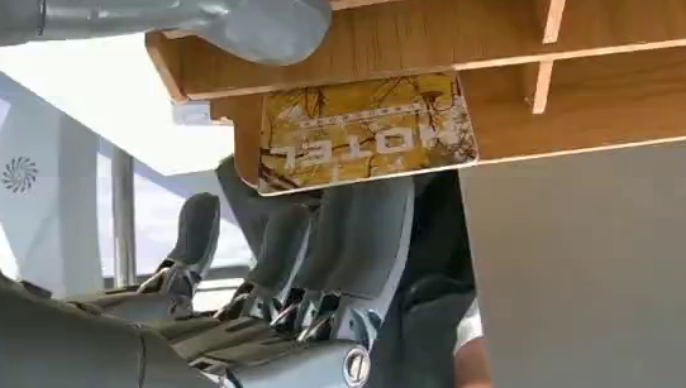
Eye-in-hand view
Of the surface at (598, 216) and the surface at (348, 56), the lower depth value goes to the surface at (348, 56).
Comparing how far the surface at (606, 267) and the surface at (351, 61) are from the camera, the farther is the surface at (606, 267).
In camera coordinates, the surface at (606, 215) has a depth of 0.347 metres.
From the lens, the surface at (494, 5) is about 0.153 metres away.
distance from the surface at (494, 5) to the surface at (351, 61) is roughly 0.042 metres
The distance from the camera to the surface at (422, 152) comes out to 0.138 metres.
